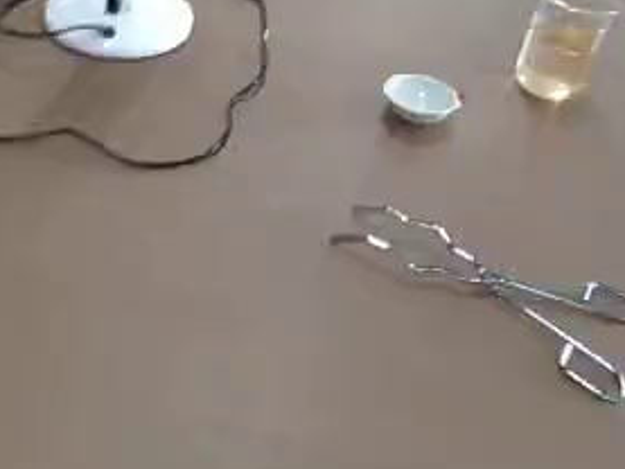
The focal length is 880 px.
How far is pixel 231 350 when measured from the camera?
0.560 m

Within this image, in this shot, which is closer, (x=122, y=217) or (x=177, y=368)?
(x=177, y=368)

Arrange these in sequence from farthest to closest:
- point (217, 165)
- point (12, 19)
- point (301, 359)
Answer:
point (12, 19) > point (217, 165) > point (301, 359)

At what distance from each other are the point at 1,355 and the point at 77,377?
0.049 meters

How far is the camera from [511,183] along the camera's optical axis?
74.2 centimetres

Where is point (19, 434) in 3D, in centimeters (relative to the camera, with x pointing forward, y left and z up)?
(49.1, 16.5, -11.2)

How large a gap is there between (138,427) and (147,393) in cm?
2.5

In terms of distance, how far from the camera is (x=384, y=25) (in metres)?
0.918

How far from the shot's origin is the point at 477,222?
2.290 feet

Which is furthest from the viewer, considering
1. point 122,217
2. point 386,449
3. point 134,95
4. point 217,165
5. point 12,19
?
point 12,19

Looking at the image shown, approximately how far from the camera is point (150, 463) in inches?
19.34

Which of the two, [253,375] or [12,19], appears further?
[12,19]

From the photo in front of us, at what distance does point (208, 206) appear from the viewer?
2.169 feet

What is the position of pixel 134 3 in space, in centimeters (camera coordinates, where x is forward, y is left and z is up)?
(83.0, 17.0, 22.1)

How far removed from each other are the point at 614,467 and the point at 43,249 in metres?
0.398

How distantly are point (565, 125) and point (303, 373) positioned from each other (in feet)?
1.353

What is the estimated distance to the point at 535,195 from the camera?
73.6 centimetres

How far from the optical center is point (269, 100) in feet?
2.555

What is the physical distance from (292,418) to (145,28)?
1.454ft

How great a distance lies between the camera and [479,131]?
2.606 feet

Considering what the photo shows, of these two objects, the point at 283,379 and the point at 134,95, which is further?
the point at 134,95

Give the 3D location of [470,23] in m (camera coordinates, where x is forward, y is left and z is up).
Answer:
(0.953, -0.172, 0.231)

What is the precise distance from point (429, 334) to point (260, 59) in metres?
0.354
